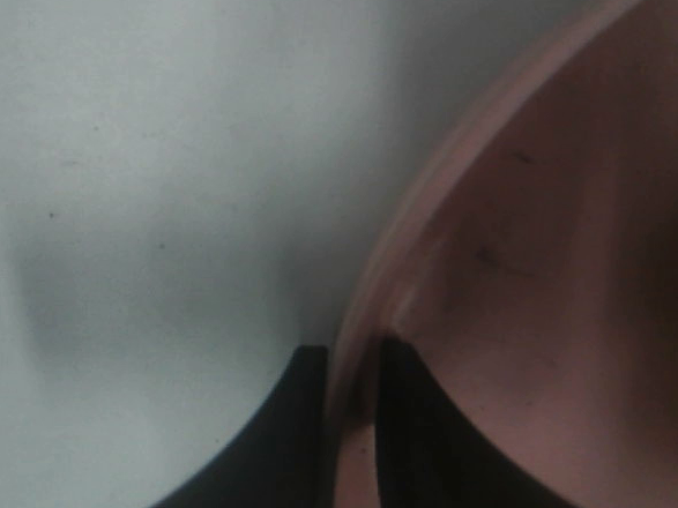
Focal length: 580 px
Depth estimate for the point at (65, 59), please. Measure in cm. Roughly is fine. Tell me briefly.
Approximately 10 cm.
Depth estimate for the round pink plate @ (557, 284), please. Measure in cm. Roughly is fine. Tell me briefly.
Roughly 12 cm from the viewpoint.
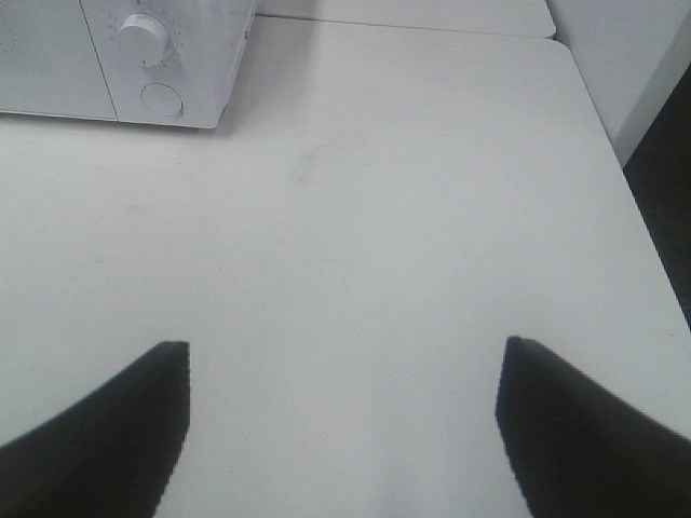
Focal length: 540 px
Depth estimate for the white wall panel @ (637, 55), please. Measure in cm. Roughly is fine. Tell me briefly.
Approximately 54 cm.
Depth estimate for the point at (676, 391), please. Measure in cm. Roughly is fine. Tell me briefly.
Roughly 39 cm from the viewpoint.
